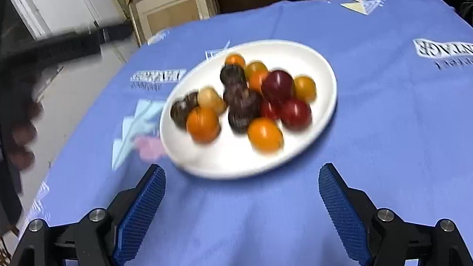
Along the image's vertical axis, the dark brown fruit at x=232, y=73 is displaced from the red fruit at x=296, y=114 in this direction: up.
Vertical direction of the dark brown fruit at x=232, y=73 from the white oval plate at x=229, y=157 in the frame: up
